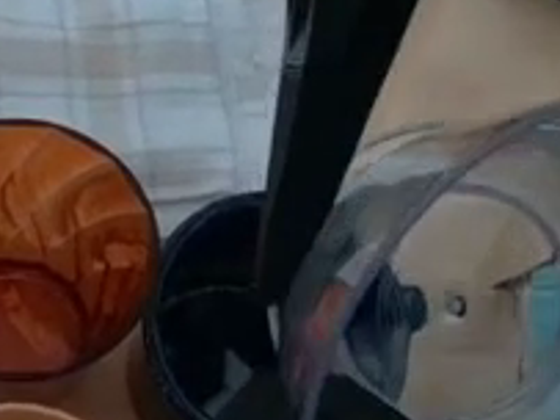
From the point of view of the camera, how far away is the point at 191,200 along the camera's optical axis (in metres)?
0.458

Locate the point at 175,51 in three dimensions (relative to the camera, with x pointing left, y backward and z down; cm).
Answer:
(5.8, -48.9, -8.5)

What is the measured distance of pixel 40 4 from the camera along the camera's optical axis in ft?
1.556

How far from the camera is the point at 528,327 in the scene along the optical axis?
16.0 centimetres

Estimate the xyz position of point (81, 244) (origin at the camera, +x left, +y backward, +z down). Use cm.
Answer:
(8.1, -35.7, 1.4)

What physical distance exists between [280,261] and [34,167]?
0.204 metres

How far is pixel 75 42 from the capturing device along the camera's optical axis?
0.472 m

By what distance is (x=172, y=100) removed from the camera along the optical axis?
0.476 m

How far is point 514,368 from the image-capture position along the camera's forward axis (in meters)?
0.160

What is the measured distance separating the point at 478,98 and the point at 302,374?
0.476 metres

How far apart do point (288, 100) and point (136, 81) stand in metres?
0.353

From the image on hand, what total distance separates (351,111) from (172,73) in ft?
1.204

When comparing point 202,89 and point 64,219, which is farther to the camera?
point 202,89

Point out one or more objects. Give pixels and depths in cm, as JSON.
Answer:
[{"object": "white checked cloth", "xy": [97, 1], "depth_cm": 48.7}, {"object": "dark navy mug", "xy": [202, 332], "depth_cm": 34.1}]

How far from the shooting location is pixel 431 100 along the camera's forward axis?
0.553 metres

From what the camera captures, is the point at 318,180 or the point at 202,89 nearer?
the point at 318,180

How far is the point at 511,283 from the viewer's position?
158mm
